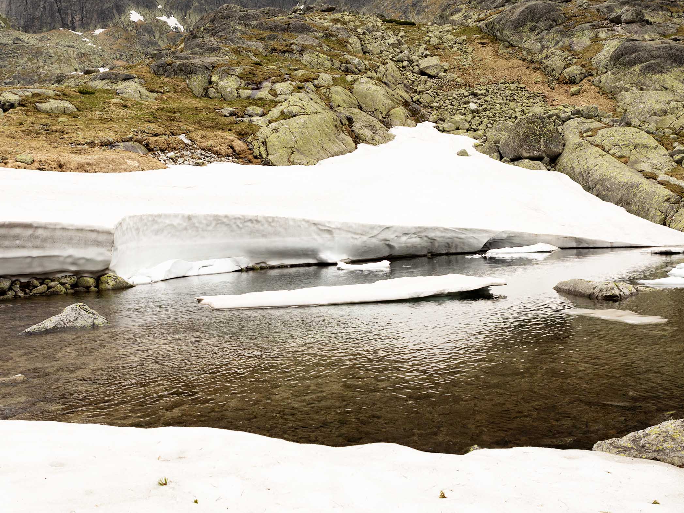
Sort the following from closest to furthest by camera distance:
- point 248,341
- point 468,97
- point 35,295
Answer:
point 248,341 < point 35,295 < point 468,97

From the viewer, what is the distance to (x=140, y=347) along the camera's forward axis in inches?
507

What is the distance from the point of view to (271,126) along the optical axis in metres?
47.8

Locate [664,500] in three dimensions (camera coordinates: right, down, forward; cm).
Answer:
(357, 268, 473)

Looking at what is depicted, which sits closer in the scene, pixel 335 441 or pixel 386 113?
pixel 335 441

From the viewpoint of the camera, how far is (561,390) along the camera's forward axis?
9.25 meters

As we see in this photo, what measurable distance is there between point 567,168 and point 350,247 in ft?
103

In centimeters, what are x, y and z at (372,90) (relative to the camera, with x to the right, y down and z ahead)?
(484, -2616, 6404)

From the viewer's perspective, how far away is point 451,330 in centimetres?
1416

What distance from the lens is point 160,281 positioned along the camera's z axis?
1018 inches

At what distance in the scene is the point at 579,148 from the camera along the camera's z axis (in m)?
47.8

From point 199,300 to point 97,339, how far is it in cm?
573

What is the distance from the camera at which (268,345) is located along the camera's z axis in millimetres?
13033

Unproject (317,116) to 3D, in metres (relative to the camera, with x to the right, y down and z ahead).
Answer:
(-2.92, -17.05, 49.95)

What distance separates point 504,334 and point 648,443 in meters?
7.10

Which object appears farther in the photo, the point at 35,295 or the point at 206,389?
the point at 35,295

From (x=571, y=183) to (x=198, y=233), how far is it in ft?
122

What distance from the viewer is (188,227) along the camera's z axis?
88.0ft

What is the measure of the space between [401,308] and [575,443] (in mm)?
10530

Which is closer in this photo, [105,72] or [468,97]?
[105,72]

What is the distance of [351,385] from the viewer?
985cm

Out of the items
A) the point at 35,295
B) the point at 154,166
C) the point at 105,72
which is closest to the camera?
the point at 35,295

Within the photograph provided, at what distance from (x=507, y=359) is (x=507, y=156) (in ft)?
151
